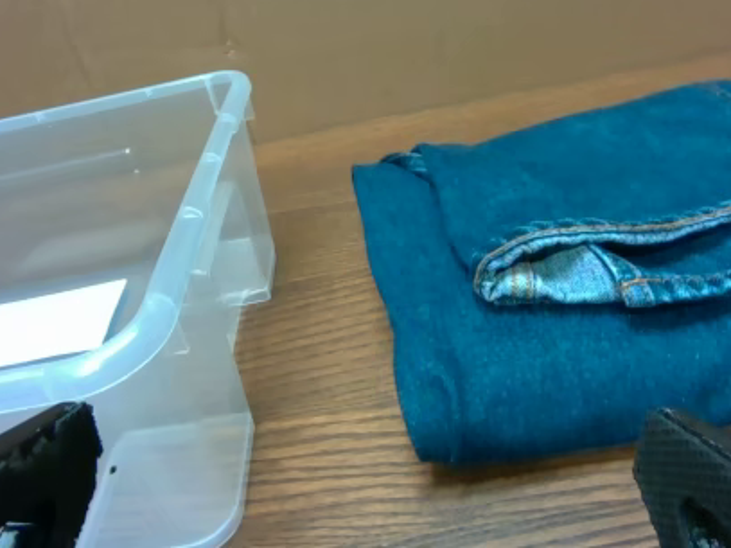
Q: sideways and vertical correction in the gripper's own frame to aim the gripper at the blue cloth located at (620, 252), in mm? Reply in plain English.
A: Shift 125 mm to the right and 63 mm down.
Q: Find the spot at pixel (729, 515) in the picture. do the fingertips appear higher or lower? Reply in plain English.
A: In the picture, the fingertips appear higher than the spot at pixel (729, 515).
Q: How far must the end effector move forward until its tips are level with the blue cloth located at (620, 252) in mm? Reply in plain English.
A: Something like 186 mm.
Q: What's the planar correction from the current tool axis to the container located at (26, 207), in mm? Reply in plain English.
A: The sideways and vertical offset from the gripper's axis to the container located at (26, 207) is 259 mm to the left and 100 mm down.
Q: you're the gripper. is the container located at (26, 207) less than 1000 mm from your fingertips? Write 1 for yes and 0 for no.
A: 1
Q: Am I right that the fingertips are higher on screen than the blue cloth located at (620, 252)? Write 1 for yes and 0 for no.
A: 0.
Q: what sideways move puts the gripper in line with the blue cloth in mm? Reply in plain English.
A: Best guess: 125 mm to the right.
